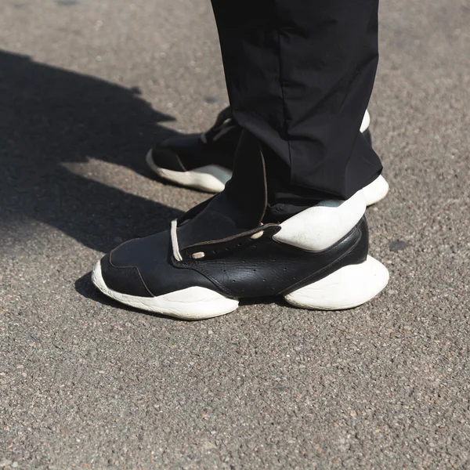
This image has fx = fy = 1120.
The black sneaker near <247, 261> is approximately 11.0cm in width.
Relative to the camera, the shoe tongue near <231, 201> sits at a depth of 114.1cm.
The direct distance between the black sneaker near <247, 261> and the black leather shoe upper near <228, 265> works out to 2.1cm.
